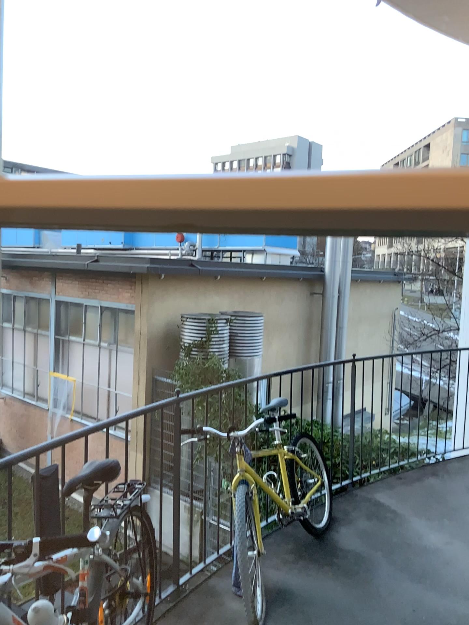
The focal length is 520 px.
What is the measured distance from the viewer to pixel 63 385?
0.89 m

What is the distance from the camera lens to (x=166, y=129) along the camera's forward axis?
127 cm

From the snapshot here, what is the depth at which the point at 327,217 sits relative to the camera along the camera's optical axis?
0.28m

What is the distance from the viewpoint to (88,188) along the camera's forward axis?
31cm

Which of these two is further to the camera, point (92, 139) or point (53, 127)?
point (92, 139)

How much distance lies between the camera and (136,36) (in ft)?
3.64

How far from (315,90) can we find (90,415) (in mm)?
2360

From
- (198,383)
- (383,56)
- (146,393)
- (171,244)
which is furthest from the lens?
(383,56)

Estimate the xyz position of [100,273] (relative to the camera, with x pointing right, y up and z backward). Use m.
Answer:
(-0.26, 0.06, -1.02)

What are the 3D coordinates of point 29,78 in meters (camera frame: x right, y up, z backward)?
(-0.30, 0.34, -0.77)

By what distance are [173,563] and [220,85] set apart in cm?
142

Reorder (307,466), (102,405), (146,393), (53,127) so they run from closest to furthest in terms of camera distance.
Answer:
(307,466), (53,127), (102,405), (146,393)

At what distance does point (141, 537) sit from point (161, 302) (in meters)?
0.58

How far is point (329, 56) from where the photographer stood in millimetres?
2969

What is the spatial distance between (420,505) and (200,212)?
0.62m

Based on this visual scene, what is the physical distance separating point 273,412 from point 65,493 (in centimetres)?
47

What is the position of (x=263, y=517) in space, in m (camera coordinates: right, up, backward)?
(0.04, -0.31, -0.75)

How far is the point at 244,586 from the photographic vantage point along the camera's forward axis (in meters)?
2.06

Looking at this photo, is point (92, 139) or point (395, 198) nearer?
point (395, 198)

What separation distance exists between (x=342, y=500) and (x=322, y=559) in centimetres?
9

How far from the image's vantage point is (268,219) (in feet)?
0.95

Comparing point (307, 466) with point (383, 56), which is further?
point (383, 56)

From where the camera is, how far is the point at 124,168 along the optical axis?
1080 millimetres
